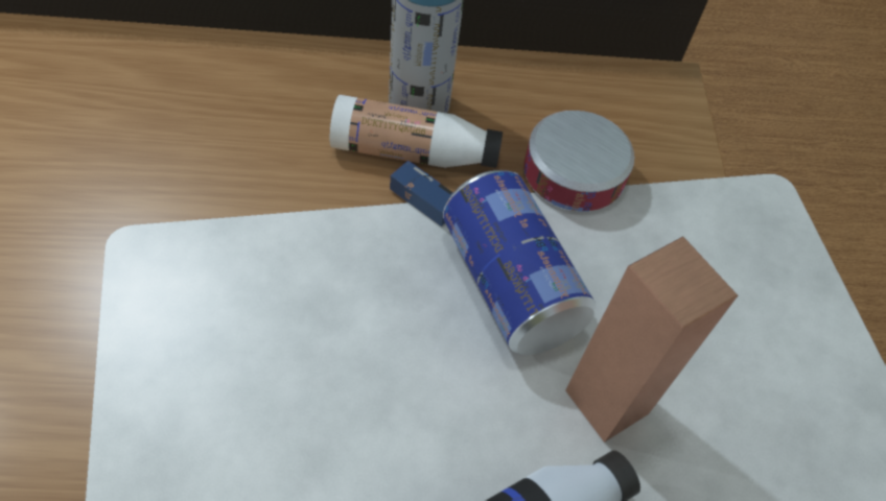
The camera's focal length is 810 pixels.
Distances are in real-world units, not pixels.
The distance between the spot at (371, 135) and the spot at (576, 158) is 6 in.
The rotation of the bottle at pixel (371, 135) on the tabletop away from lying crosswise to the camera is 9 degrees.
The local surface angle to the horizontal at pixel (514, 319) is 62 degrees.
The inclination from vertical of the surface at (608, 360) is 0 degrees.
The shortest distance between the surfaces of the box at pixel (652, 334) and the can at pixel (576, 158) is 5 in.
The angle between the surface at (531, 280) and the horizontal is 20 degrees.
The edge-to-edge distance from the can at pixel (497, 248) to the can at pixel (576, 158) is 1 in.
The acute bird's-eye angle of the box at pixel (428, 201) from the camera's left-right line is 40 degrees.
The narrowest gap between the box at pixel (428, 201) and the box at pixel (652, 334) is 6 in.
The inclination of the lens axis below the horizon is 56 degrees.
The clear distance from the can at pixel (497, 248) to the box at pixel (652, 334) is 1 in.
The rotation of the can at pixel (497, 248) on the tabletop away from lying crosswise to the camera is 67 degrees.
